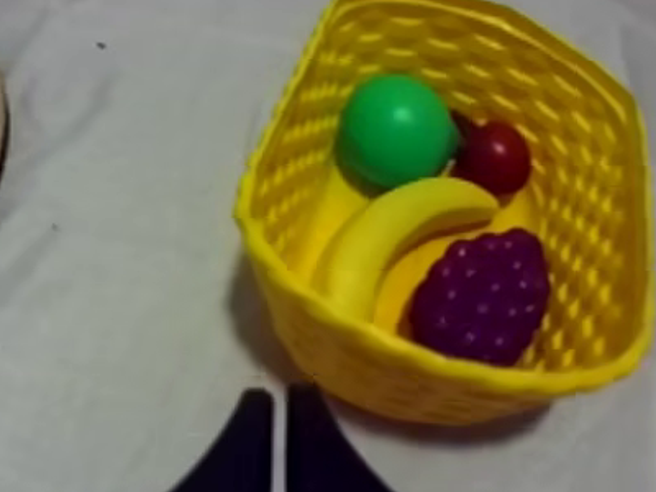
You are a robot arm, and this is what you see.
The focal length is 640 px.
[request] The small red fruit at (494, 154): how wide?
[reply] ~4.3 cm
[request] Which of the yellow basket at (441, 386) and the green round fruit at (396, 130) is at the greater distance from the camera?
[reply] The green round fruit
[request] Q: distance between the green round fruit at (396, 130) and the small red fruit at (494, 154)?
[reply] ~6.3 cm
